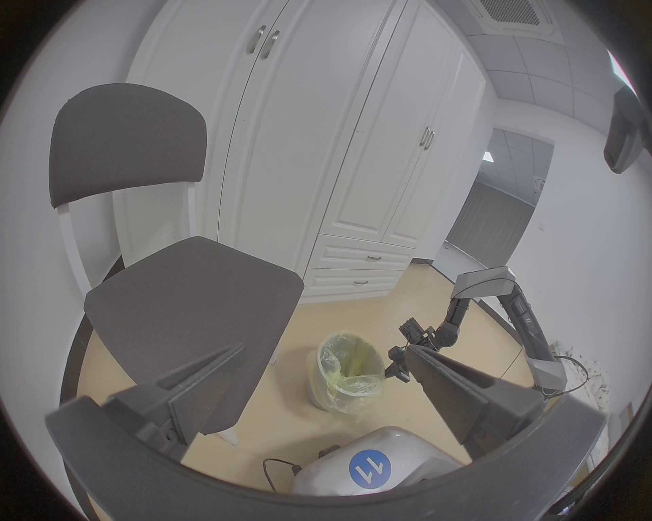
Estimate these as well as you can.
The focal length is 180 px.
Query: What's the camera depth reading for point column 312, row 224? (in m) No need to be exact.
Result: Roughly 0.72 m.
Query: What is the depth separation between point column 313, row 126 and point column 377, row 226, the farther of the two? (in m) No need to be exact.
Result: Looks like 0.38 m.
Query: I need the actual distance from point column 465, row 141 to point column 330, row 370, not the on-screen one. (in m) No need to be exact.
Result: The distance is about 1.41 m.
